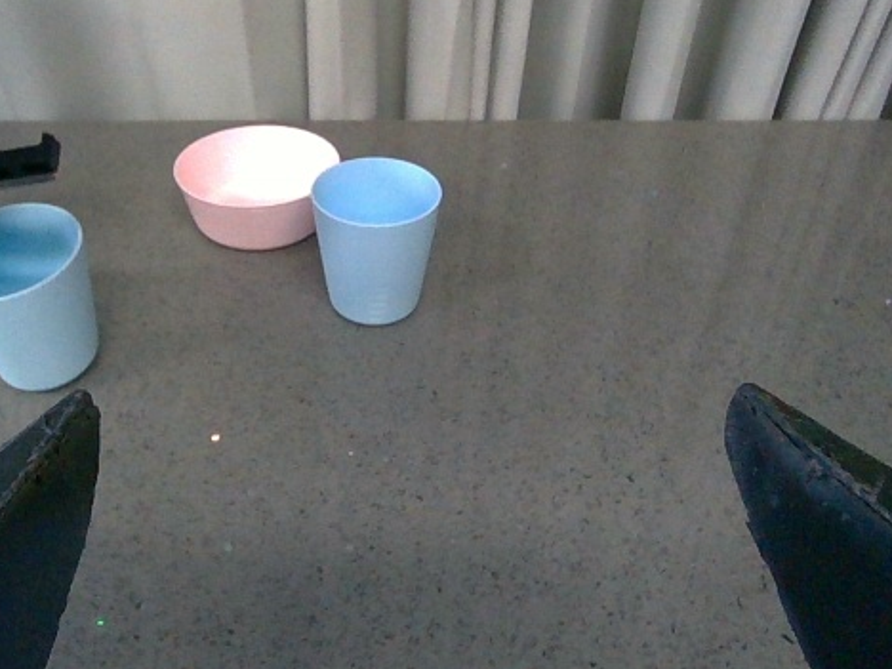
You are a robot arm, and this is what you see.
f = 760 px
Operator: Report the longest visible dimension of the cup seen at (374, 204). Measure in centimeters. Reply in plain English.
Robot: Based on the photo, the length of the cup seen at (374, 204) is estimated at 10.2 cm.
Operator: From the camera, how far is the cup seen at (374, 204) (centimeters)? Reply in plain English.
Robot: The cup seen at (374, 204) is at a depth of 48.5 cm.
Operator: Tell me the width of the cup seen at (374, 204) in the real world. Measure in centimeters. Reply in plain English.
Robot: The cup seen at (374, 204) measures 6.8 cm across.
